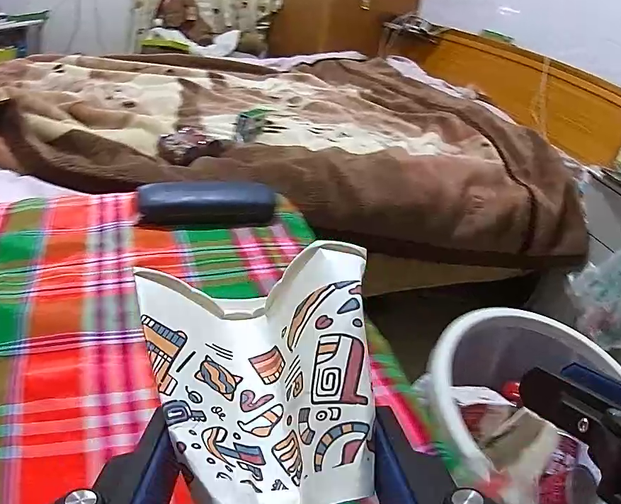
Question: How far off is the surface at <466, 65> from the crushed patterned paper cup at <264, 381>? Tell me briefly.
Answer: Somewhere around 198.2 cm.

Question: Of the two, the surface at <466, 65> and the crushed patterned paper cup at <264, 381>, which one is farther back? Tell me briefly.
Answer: The surface at <466, 65> is deeper.

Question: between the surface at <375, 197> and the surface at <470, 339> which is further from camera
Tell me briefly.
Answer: the surface at <375, 197>

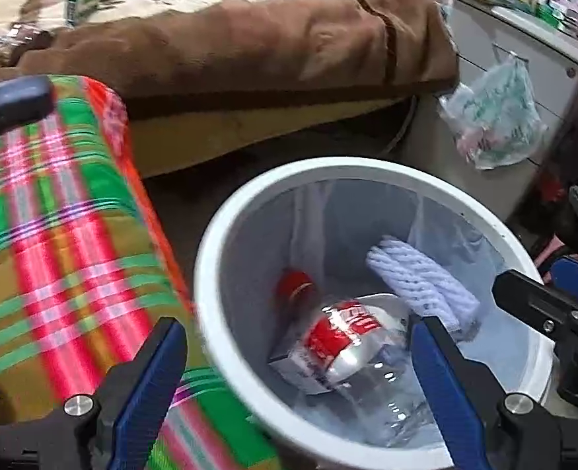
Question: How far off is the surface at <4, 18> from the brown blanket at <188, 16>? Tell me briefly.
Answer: Somewhere around 47.9 cm.

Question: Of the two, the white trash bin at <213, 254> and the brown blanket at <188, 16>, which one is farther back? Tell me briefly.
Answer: The brown blanket is deeper.

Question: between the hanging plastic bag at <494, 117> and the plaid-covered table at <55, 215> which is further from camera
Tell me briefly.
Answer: the hanging plastic bag

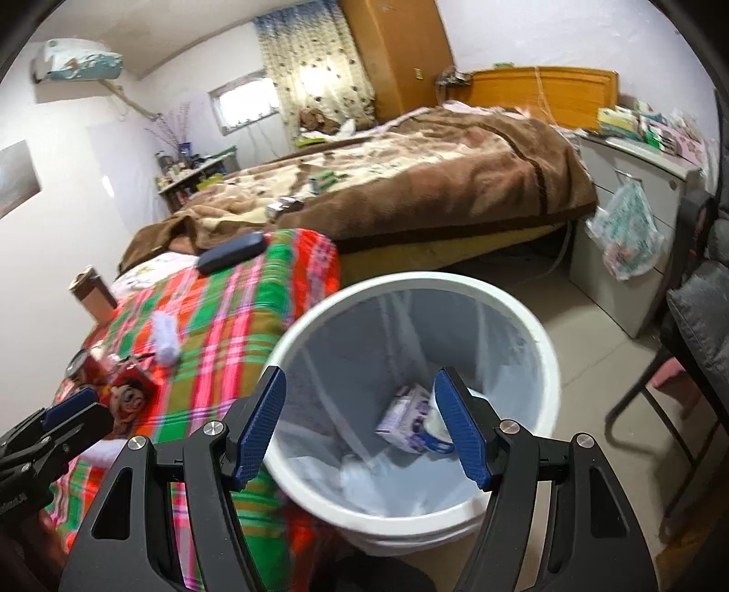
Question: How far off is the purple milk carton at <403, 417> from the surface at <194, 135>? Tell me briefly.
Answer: Somewhere around 301.6 cm.

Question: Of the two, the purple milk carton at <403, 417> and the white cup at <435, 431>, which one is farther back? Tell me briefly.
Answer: The purple milk carton is deeper.

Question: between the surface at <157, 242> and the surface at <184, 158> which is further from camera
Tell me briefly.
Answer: the surface at <184, 158>

